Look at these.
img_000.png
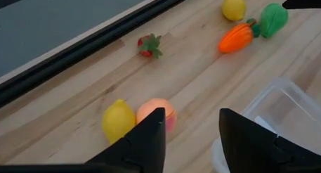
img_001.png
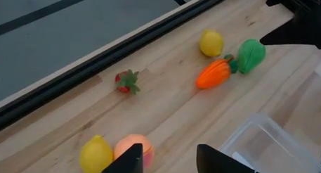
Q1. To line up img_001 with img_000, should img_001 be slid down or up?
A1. up

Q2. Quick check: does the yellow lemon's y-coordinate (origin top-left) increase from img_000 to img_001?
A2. yes

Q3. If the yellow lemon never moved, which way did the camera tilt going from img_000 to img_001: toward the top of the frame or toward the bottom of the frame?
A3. toward the top of the frame

